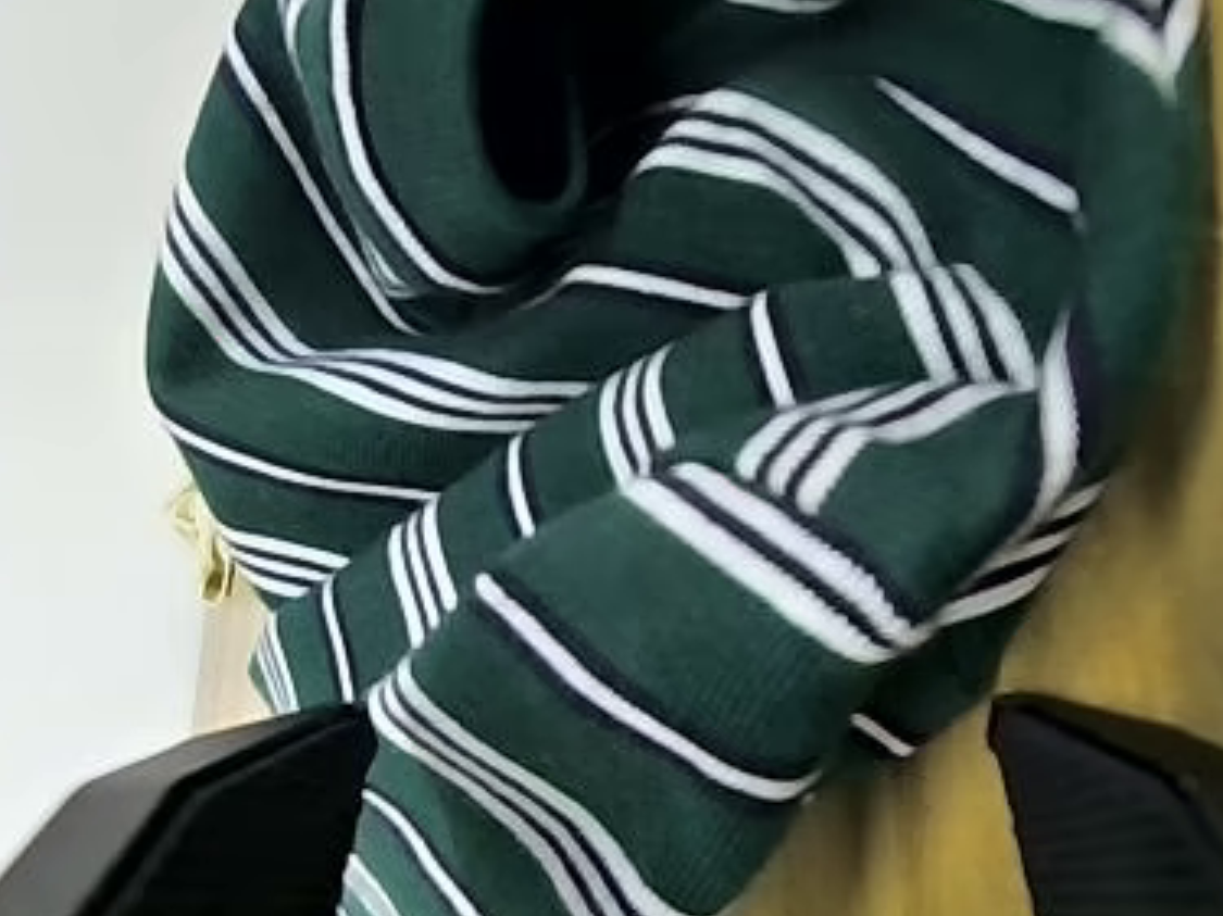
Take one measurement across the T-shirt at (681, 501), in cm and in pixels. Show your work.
Physical size: about 14.2 cm
Opposite edges: (200, 114), (954, 721)
Size in pixels = sqrt((954 - 200)^2 + (721 - 114)^2) = 968 px
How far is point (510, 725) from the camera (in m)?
0.11
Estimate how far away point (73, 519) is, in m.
0.63
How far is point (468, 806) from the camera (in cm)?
11.1
